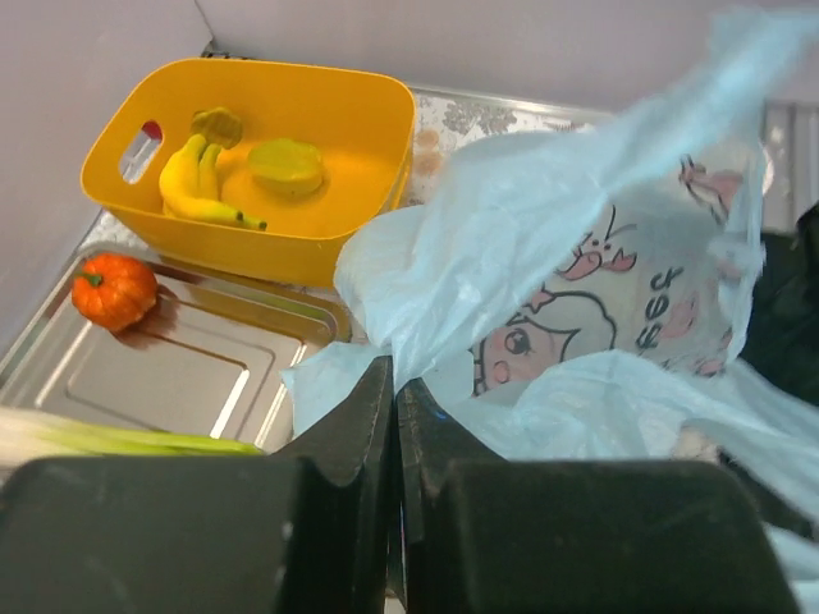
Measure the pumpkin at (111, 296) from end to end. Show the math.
Physical size ≈ 7.5 cm
Opposite edges: (95, 322), (135, 258)
Size in pixels = √((135 - 95)² + (322 - 258)²) = 75 px
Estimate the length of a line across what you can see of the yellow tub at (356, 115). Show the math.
Physical size ≈ 22.8 cm
Opposite edges: (232, 272), (260, 62)
Size in pixels = √((260 - 232)² + (272 - 62)²) = 212 px
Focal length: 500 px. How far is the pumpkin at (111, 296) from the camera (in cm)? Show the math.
Depth = focal length × physical size / size in pixels = 500 × 7.5 / 75 = 50.0 cm
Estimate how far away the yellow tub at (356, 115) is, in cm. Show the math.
Depth = focal length × physical size / size in pixels = 500 × 22.8 / 212 = 53.8 cm
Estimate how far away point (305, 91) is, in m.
0.54
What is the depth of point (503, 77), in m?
0.65
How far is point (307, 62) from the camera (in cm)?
73.5
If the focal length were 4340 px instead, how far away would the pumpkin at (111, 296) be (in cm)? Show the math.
Depth = focal length × physical size / size in pixels = 4340 × 7.5 / 75 = 434.0 cm
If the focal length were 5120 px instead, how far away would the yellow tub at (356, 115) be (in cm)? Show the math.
Depth = focal length × physical size / size in pixels = 5120 × 22.8 / 212 = 550.6 cm
